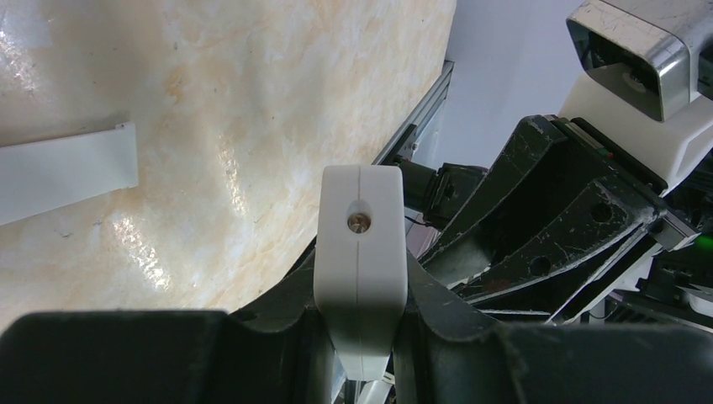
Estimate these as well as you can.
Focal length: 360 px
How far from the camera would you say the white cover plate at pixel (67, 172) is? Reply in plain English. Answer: Estimated at 4.9 in.
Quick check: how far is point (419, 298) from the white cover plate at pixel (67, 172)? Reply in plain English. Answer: That's roughly 5.0 in.
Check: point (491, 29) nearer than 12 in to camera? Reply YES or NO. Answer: NO
